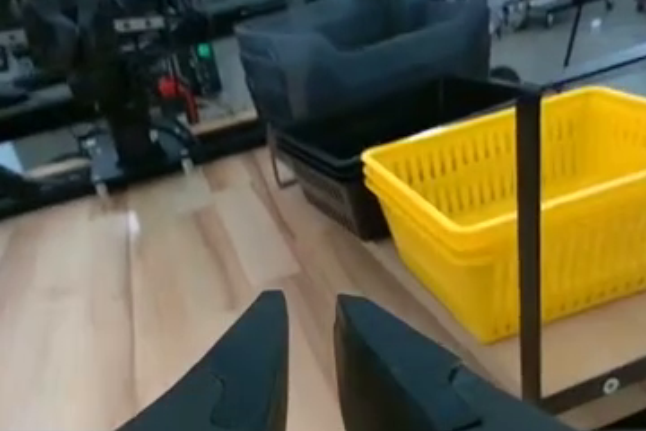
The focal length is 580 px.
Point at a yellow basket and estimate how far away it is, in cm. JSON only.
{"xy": [614, 130], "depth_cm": 35.1}
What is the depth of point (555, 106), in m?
0.360
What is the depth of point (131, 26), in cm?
55.6
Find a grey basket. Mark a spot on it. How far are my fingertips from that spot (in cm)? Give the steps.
Where the fingertips would meet: at (320, 310), depth ≈ 10.9 cm
Grey basket: at (327, 58), depth ≈ 44.9 cm
Ahead = object depth - fingertip depth = 44.9 - 10.9 = 34.0 cm
Right of the fingertips ≈ 3.9 cm
Down from the fingertips ≈ -13.6 cm
Distance = √(ahead² + right² + down²) = √(34.0² + 3.9² + (-13.6)²) = 36.8 cm
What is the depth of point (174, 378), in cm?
37.8
